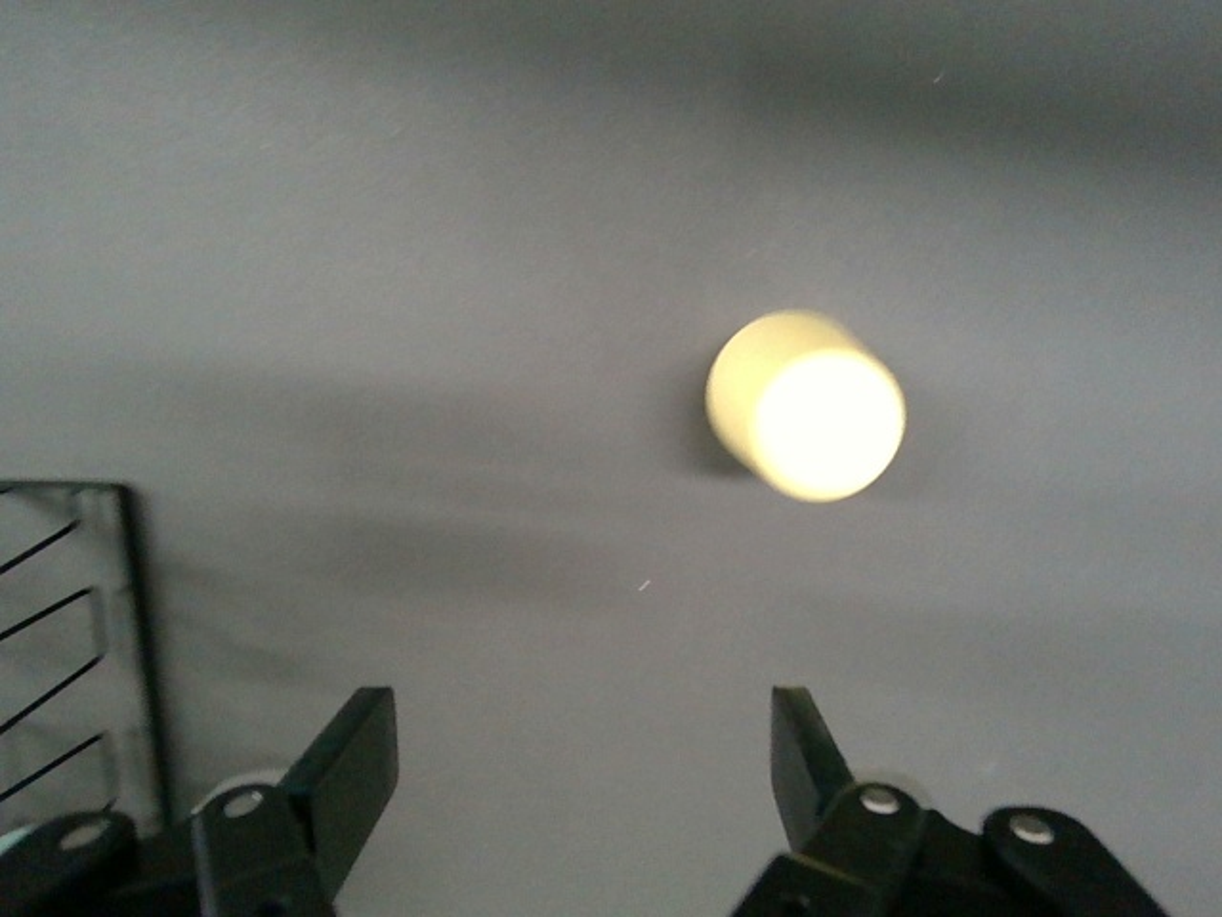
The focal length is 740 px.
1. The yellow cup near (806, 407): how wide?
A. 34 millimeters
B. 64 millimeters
B
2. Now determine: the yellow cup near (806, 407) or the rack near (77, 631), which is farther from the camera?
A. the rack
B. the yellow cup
A
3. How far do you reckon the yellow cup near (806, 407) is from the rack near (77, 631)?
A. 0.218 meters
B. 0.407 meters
B
